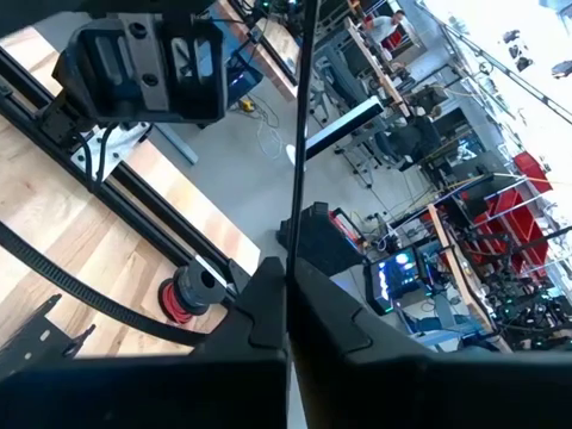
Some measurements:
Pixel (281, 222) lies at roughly 281cm from the camera.
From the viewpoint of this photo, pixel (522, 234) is 374cm away.
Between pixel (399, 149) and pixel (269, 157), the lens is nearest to pixel (269, 157).
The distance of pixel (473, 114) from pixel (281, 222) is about 339cm.
